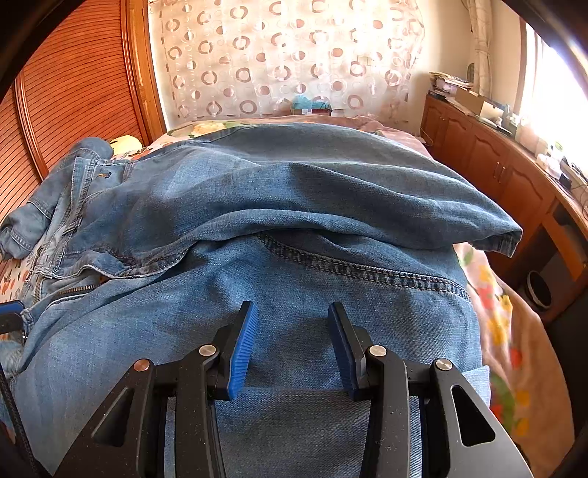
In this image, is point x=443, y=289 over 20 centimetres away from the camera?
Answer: Nope
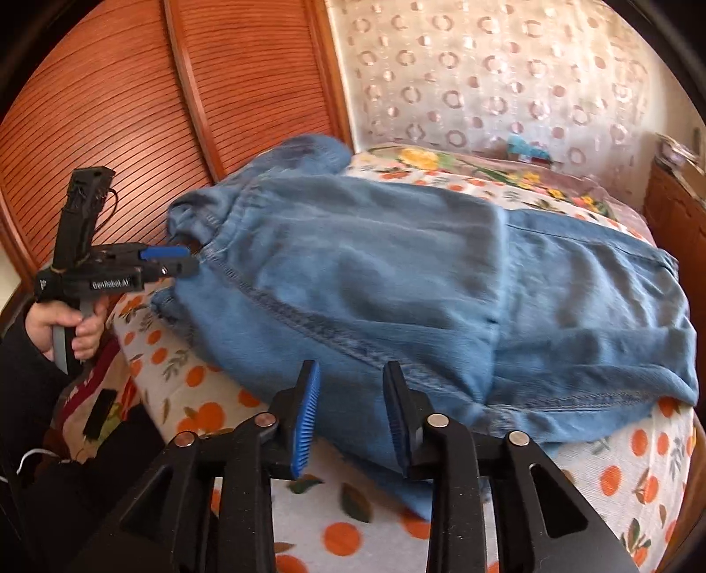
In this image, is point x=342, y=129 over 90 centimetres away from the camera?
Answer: Yep
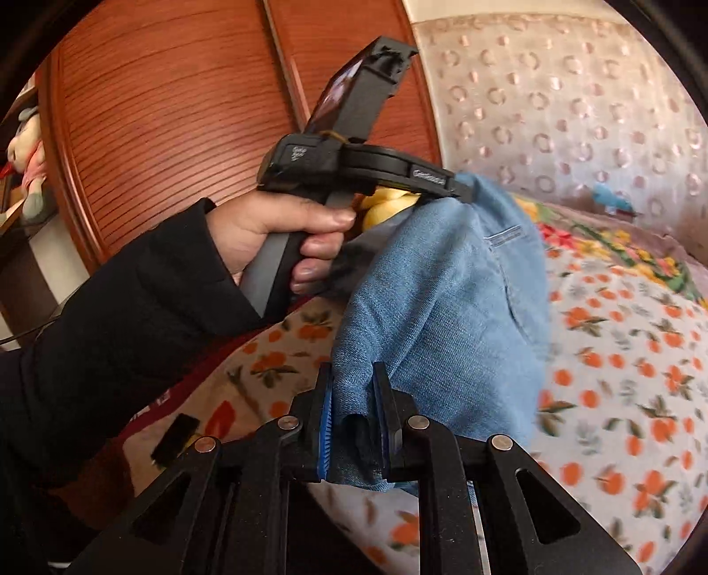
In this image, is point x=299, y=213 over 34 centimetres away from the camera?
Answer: Nope
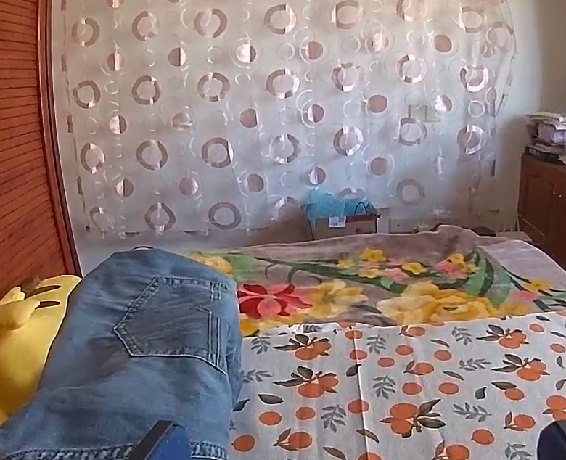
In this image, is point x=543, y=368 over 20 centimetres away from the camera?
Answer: Yep
